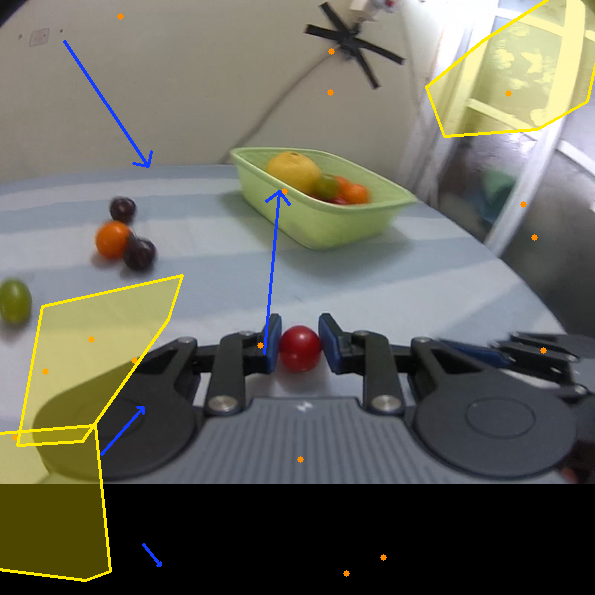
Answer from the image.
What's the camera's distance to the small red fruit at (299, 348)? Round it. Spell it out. Thirteen centimetres
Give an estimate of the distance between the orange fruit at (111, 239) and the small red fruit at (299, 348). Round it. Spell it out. Fifteen centimetres
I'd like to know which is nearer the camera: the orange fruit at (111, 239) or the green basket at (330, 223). The orange fruit
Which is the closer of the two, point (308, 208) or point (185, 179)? Point (308, 208)
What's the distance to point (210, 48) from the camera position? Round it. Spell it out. Twenty-nine centimetres
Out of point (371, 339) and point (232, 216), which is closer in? Point (371, 339)
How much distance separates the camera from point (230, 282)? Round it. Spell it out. Nineteen centimetres
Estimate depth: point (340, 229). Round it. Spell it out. Twenty-four centimetres
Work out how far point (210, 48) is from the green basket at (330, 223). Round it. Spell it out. Thirty-one centimetres
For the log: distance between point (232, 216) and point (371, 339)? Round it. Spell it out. Twenty-one centimetres
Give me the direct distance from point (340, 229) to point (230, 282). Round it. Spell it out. Ten centimetres
